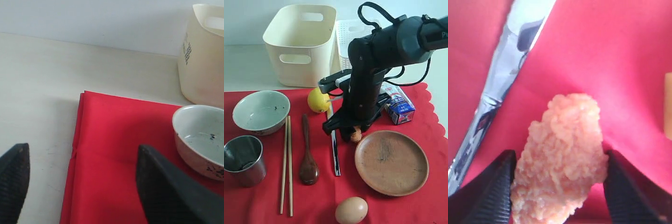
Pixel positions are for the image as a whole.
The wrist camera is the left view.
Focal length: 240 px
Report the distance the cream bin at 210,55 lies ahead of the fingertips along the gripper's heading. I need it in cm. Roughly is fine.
around 30 cm

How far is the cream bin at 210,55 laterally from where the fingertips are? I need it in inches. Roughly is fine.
8 in right

